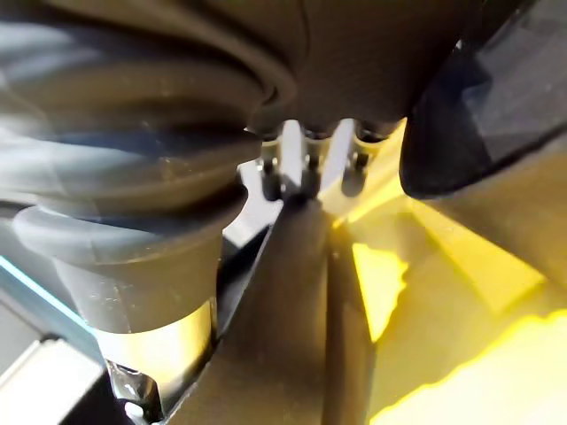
Q: How far is the point at (332, 310) from where the picture was taken, in cm? Number only.
A: 11.2
Q: Please tell me the depth of the point at (491, 269) as seen from the camera. Give it in cm. Number only.
A: 9.6
Q: Which has the larger depth value, the point at (178, 36) or the point at (252, 297)?
A: point at (252, 297)
Q: Depth estimate for the point at (477, 303), please. Give it in cm. Number only.
A: 9.3
Q: What distance is there between the point at (332, 310) and the point at (477, 303), in cm? Number only.
A: 5.1
